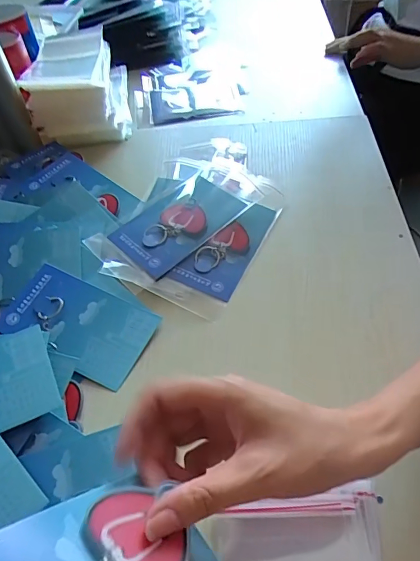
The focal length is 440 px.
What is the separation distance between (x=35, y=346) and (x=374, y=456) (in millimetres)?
277

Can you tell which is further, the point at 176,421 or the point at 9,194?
the point at 9,194

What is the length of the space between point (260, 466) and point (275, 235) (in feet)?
1.00

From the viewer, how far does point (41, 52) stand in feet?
2.36

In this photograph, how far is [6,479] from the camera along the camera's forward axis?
1.030ft

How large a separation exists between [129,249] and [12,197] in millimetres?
184

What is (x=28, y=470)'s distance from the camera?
325 millimetres

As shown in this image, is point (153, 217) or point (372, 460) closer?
point (372, 460)

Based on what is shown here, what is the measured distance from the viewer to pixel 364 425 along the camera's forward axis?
242 millimetres

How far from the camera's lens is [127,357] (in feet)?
1.29

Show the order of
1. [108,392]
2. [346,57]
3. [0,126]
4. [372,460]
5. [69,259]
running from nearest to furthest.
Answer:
[372,460] → [108,392] → [69,259] → [0,126] → [346,57]

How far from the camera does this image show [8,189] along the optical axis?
1.780ft

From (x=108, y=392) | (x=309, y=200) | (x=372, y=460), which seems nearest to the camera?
(x=372, y=460)

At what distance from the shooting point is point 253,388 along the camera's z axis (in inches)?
9.53

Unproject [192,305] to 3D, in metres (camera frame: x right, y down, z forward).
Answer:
(-0.017, 0.024, 0.423)

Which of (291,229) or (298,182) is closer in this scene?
(291,229)

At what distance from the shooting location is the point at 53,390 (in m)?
0.36

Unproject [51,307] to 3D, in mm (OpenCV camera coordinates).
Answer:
(-151, 26, 418)

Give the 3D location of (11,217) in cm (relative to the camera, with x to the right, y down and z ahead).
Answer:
(-22.3, -7.1, 49.1)

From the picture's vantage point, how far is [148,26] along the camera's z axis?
2.954ft

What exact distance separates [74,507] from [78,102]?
20.51 inches

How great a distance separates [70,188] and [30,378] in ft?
0.81

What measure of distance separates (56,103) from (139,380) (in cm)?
40.4
